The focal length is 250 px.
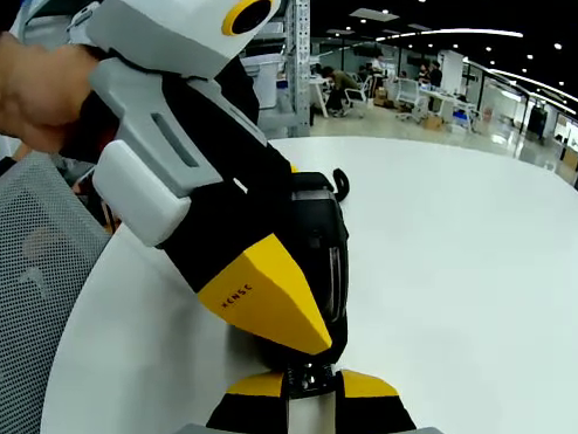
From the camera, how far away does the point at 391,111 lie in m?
3.975

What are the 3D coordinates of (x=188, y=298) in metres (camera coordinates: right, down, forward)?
(-0.076, 0.058, 0.167)

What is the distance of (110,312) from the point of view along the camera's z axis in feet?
0.498

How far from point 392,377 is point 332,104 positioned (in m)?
3.916

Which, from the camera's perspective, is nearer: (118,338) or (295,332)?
(295,332)

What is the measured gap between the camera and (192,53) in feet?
0.262

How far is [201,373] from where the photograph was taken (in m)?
0.118

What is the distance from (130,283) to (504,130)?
5.602 m

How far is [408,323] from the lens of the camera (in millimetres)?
136

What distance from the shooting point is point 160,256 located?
0.680 ft

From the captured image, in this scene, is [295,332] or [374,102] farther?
[374,102]

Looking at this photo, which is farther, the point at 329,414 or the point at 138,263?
the point at 138,263

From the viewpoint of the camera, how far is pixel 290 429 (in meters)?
0.090

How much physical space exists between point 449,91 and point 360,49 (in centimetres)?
205.9

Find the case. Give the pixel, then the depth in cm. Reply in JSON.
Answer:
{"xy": [315, 254], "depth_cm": 9.9}

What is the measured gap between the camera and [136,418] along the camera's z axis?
8.7 cm

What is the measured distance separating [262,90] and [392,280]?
96.2 centimetres

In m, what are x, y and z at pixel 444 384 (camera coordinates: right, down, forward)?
(0.089, 0.095, 0.098)
